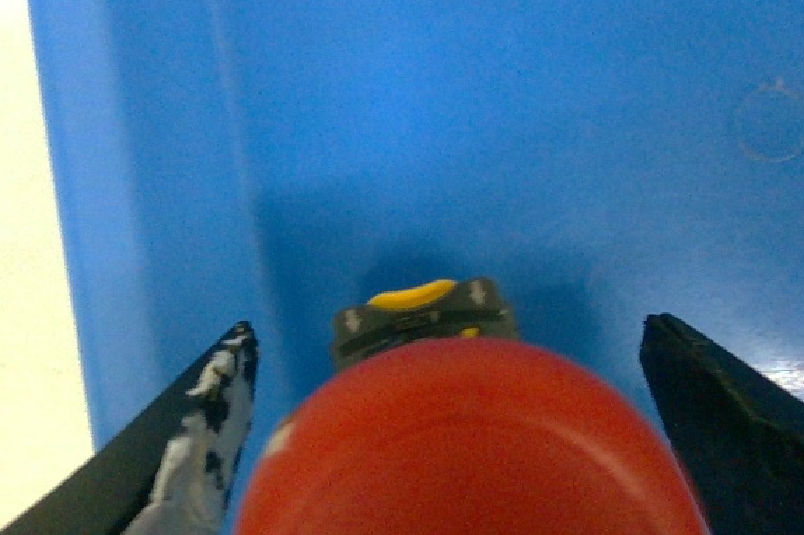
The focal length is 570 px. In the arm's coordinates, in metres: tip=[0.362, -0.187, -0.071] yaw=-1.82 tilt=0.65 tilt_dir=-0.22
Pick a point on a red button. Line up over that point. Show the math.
Red button: pixel (468, 443)
Going straight down, the gripper lands at: (452, 340)
Error right in the picture ≈ -0.001 m
Error up in the picture ≈ -0.005 m
Picture right, in the arm's axes = (cos(yaw), sin(yaw)) = (cos(-1.82), sin(-1.82)) = (-0.247, -0.969)
Picture up, in the arm's axes = (-sin(yaw), cos(yaw)) = (0.969, -0.247)
Move = error right × picture right + error up × picture up = -0.001 × (-0.247, -0.969) + (-0.005) × (0.969, -0.247) = (-0.005, 0.002) m
Target = tip + move = (0.362, -0.187) + (-0.005, 0.002) = (0.357, -0.185) m
Length of the move = √((-0.005)² + 0.002²) = 0.005 m
Lined up before moving (within 0.02 m)? 0.005 < 0.02, so yes
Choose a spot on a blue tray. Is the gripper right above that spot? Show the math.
Blue tray: pixel (503, 73)
Going straight down, the gripper lands at: (452, 340)
Error right in the picture ≈ 0.013 m
Error up in the picture ≈ 0.053 m
Picture right, in the arm's axes = (cos(yaw), sin(yaw)) = (cos(-1.82), sin(-1.82)) = (-0.247, -0.969)
Picture up, in the arm's axes = (-sin(yaw), cos(yaw)) = (0.969, -0.247)
Move = error right × picture right + error up × picture up = 0.013 × (-0.247, -0.969) + 0.053 × (0.969, -0.247) = (0.048, -0.026) m
Target = tip + move = (0.362, -0.187) + (0.048, -0.026) = (0.410, -0.213) m
Length of the move = √(0.048² + (-0.026)²) = 0.055 m
Lined up (within 0.02 m)? 0.055 ≥ 0.02, so no
